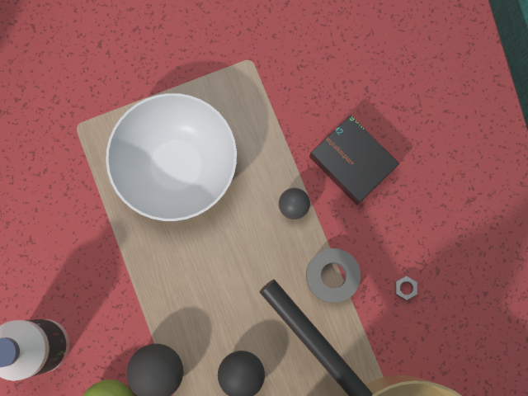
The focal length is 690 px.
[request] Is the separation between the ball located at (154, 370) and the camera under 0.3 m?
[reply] No
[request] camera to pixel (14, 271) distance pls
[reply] 0.877 m
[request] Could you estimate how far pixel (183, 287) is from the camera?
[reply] 0.874 m
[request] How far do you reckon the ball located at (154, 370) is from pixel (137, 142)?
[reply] 0.287 m
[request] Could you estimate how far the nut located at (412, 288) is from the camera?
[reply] 0.864 m
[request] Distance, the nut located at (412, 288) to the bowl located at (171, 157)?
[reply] 0.349 m
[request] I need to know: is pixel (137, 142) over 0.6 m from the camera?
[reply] Yes
